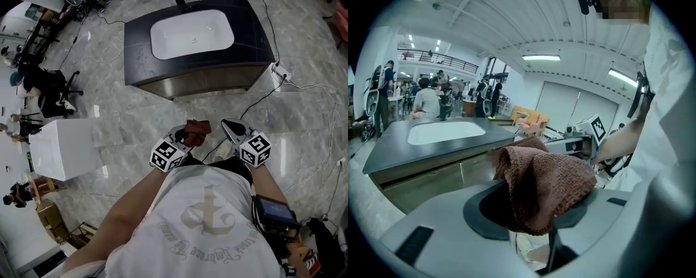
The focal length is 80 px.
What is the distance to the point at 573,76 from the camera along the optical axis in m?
2.63

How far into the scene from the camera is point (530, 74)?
3.60m

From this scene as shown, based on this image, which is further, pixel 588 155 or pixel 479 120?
pixel 479 120

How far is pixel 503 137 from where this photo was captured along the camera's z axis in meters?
0.52

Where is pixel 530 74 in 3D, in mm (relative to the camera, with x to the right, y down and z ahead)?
(360, -3254, 3597)

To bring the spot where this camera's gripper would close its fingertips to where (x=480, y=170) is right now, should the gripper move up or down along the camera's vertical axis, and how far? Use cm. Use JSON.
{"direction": "down", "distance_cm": 14.9}

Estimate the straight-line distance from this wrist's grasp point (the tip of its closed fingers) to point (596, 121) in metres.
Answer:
0.23

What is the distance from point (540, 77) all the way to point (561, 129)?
270.2 centimetres

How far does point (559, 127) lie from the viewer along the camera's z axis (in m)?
3.53

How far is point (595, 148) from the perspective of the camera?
0.18 m

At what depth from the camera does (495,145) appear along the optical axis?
0.47 metres

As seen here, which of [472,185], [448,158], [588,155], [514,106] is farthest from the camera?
[514,106]

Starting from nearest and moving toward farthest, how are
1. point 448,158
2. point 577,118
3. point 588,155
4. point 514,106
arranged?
point 588,155 < point 448,158 < point 577,118 < point 514,106

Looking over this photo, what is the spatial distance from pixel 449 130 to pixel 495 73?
5.92 metres

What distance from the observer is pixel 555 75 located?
307.7 centimetres

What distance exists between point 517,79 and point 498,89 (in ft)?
6.90

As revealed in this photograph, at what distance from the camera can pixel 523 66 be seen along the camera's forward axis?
315.0 cm

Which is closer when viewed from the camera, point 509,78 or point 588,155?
point 588,155

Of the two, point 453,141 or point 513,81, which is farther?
point 513,81

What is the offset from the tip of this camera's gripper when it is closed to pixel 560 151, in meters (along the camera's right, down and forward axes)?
(0.080, -0.020, 0.074)

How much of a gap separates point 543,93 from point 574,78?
1.61 meters

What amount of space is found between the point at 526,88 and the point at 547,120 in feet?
6.50

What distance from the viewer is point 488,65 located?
4406 millimetres

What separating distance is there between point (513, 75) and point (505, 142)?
493.7cm

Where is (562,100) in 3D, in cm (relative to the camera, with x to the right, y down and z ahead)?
(174.1, -166.2, 328.0)

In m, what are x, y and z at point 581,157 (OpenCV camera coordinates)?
(0.157, 0.052, 0.192)

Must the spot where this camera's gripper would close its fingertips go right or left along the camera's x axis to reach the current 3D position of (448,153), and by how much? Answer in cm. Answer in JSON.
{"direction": "left", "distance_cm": 29.5}
